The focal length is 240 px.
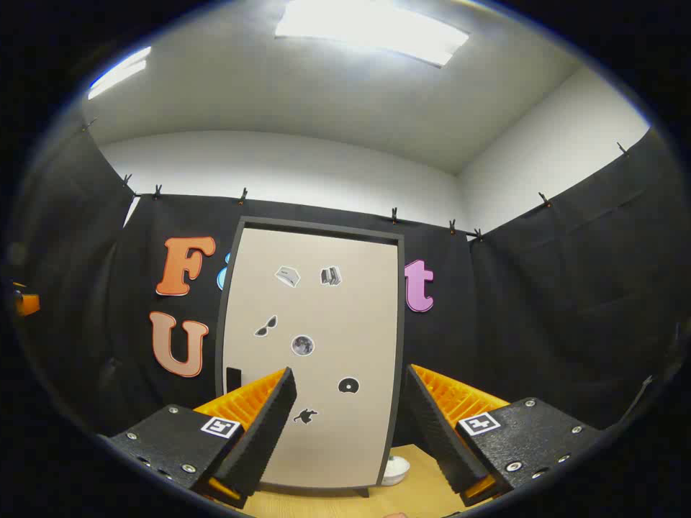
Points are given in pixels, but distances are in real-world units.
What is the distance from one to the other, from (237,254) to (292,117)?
7.097ft

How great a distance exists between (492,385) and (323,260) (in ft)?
3.80

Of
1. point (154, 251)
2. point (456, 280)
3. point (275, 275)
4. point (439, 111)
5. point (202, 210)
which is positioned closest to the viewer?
point (275, 275)

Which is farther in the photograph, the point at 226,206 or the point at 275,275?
the point at 226,206

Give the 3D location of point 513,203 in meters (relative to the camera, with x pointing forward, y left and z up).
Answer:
(1.503, -1.397, 0.539)

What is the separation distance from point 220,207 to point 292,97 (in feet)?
4.99

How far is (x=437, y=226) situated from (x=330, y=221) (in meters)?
0.68

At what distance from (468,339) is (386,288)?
0.92 meters

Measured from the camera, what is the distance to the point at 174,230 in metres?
0.94

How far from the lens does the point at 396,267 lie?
527 millimetres

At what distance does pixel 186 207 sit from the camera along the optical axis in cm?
101.7

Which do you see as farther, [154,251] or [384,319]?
[154,251]

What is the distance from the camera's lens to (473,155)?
206.1 cm

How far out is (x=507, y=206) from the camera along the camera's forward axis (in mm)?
1575

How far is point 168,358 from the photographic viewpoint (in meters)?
0.70

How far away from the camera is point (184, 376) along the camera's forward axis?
69.5cm

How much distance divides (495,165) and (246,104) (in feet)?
8.44

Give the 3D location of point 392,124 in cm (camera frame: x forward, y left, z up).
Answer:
(189.4, -45.8, 151.1)

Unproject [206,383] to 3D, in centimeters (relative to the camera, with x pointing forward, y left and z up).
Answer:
(71.4, 59.8, -59.4)

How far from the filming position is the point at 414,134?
1.98 m

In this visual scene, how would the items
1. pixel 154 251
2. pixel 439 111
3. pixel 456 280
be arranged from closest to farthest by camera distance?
pixel 154 251 → pixel 456 280 → pixel 439 111

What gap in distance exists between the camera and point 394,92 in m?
1.50

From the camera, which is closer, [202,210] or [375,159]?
[202,210]
